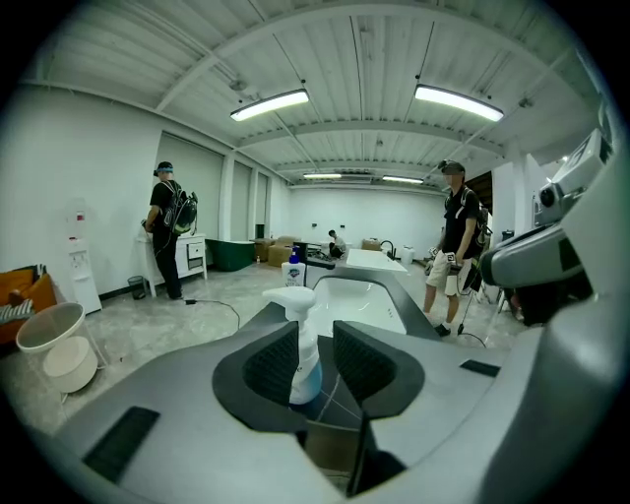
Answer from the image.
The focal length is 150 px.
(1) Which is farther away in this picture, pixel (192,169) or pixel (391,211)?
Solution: pixel (391,211)
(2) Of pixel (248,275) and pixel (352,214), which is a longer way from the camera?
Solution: pixel (352,214)
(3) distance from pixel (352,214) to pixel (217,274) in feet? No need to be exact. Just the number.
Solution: 15
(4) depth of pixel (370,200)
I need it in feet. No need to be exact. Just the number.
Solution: 17
